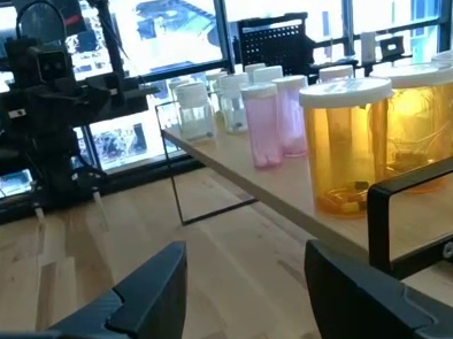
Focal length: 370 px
### Is the pink bottle at 259,93 nearer to the camera than the white cap at 353,92, or the other way round?
The white cap

### What is the longest dimension of the pink bottle at 259,93?
0.064 m

### Please work out how wide the pink bottle at 259,93 is.
0.021 m

